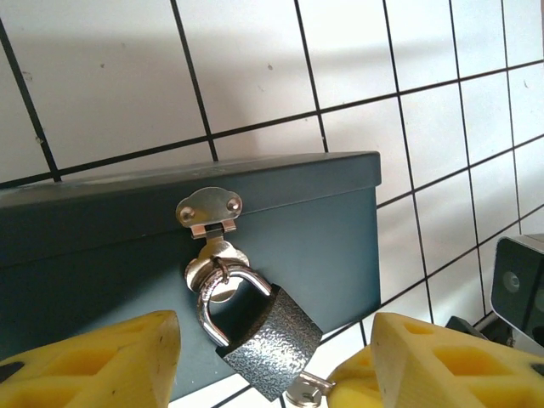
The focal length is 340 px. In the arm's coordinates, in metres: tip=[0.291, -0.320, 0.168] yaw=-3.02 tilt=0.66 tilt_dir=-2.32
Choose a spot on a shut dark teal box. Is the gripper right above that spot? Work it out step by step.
Shut dark teal box: pixel (340, 221)
Spot straight below the gripper: (234, 299)
Error right in the picture: about 0.049 m
Error up in the picture: about 0.024 m
Picture right, in the arm's axes = (cos(yaw), sin(yaw)) = (cos(-3.02), sin(-3.02)) = (-0.993, -0.121)
Picture up, in the arm's axes = (-sin(yaw), cos(yaw)) = (0.121, -0.993)
Move = error right * picture right + error up * picture up = 0.049 * (-0.993, -0.121) + 0.024 * (0.121, -0.993) = (-0.046, -0.030) m
Goal = tip + move = (0.291, -0.320) + (-0.046, -0.030) = (0.245, -0.350) m
Distance to move = sqrt((-0.046)^2 + (-0.030)^2) = 0.055 m
Lined up (within 0.02 m)? 0.055 >= 0.02, so no
